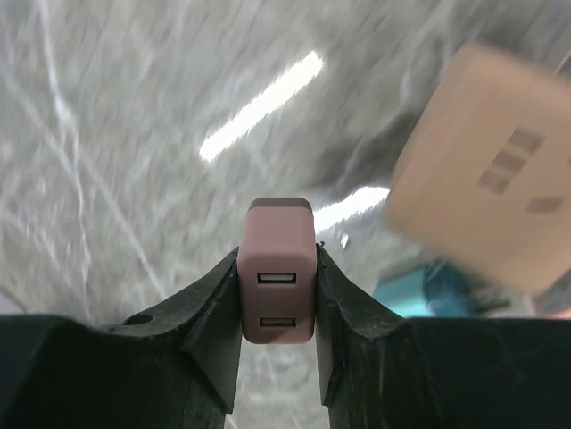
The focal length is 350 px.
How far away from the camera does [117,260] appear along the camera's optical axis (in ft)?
0.889

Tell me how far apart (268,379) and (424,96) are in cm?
23.8

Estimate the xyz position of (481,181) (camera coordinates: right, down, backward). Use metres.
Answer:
(0.053, -0.009, -0.098)

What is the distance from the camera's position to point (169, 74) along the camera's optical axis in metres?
0.178

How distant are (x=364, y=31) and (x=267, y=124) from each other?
6.1cm

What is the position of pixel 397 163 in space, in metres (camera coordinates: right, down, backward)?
(0.048, -0.023, -0.160)

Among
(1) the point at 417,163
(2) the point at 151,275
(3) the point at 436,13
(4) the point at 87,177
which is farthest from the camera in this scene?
(2) the point at 151,275

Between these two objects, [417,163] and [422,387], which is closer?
[422,387]

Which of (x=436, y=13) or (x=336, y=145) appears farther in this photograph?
(x=336, y=145)

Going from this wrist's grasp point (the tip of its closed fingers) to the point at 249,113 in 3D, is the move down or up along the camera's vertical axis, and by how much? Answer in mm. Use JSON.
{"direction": "up", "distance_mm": 67}

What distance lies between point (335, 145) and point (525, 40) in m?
0.082

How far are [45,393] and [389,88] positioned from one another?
147 millimetres

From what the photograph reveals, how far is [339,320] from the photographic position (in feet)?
0.255

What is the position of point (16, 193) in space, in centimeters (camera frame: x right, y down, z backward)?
(-21.8, -1.5, -27.3)

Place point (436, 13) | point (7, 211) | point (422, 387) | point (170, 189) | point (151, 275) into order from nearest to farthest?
point (422, 387) → point (436, 13) → point (170, 189) → point (151, 275) → point (7, 211)

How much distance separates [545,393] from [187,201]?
0.207 m

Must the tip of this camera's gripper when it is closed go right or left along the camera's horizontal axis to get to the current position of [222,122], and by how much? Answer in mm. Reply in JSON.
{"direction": "left", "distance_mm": 31}

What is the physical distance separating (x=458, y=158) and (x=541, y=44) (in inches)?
2.62

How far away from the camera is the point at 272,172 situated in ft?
0.609

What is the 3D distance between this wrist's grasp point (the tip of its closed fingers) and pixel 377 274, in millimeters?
71

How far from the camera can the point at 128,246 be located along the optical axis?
0.257m

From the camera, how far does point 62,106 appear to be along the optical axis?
21.3 cm

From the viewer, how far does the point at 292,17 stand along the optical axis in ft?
0.479

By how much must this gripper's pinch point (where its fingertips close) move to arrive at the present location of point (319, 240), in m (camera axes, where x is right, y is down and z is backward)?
(0.021, -0.003, -0.048)

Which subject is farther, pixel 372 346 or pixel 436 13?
pixel 436 13

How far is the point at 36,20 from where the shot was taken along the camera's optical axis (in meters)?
0.189

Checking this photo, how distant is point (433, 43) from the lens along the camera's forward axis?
134 mm
